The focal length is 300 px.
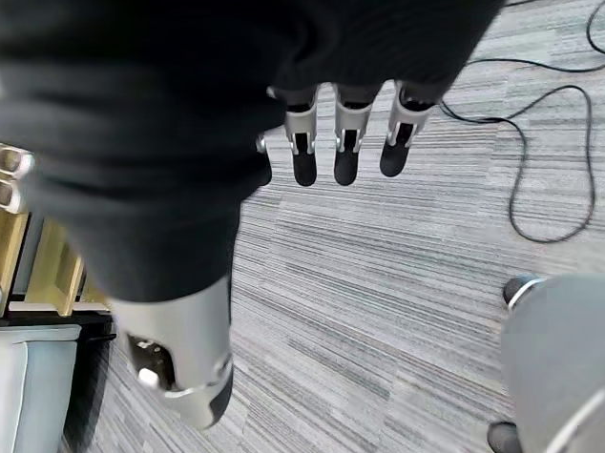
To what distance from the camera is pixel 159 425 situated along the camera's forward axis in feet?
3.203

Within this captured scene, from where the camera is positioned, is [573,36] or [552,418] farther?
[573,36]

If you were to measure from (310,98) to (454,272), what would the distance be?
0.565m

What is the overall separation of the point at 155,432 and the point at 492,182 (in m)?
1.249

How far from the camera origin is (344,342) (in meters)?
0.676

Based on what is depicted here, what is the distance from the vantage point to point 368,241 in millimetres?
698

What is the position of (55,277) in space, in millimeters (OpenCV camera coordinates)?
(-884, 185, 1023)

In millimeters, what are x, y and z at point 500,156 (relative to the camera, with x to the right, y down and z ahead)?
(374, -130, 589)

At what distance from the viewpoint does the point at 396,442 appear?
57.0cm

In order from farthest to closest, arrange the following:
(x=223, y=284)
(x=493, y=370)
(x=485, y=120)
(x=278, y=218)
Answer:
1. (x=278, y=218)
2. (x=485, y=120)
3. (x=493, y=370)
4. (x=223, y=284)

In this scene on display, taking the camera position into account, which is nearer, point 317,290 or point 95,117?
point 95,117

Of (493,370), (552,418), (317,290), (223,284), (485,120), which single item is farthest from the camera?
(317,290)

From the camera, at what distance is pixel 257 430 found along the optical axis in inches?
29.84

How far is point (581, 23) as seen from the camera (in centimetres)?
55.6

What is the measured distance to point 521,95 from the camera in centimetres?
59.0

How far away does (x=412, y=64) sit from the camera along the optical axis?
6.8cm

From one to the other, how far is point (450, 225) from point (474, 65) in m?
0.340

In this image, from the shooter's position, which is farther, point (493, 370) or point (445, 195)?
point (445, 195)

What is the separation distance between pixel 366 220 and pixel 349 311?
0.709 feet

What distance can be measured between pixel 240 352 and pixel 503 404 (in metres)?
0.625

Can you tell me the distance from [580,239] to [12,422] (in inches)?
66.64

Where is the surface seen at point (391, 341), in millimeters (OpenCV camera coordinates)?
(187, 242, 620)

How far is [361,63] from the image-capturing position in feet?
0.214
